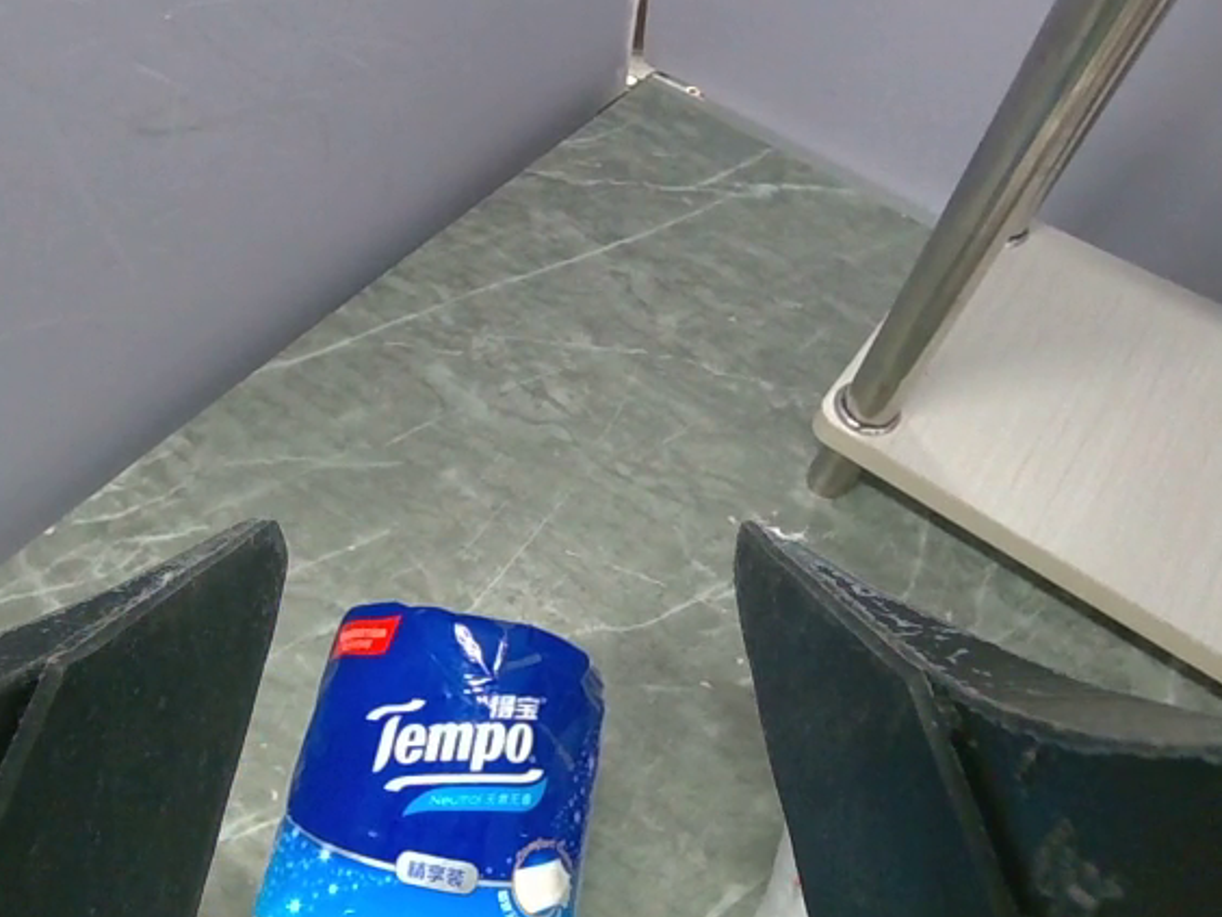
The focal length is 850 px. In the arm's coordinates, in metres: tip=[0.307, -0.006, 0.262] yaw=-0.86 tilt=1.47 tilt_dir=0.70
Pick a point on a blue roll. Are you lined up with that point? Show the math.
Blue roll: pixel (443, 785)
Going straight down, the gripper lands at: (517, 763)
Gap right in the picture: about -0.024 m
Gap up in the picture: about -0.007 m
Picture right, in the arm's axes = (cos(yaw), sin(yaw)) = (cos(-0.86), sin(-0.86)) = (0.652, -0.758)
Picture up, in the arm's axes = (-sin(yaw), cos(yaw)) = (0.758, 0.652)
Move = gap right * picture right + gap up * picture up = -0.024 * (0.652, -0.758) + (-0.007) * (0.758, 0.652) = (-0.021, 0.014) m
Target = tip + move = (0.307, -0.006) + (-0.021, 0.014) = (0.286, 0.008) m
Distance to move = sqrt((-0.021)^2 + 0.014^2) = 0.025 m
Lined up (within 0.02 m)? 0.025 >= 0.02, so no
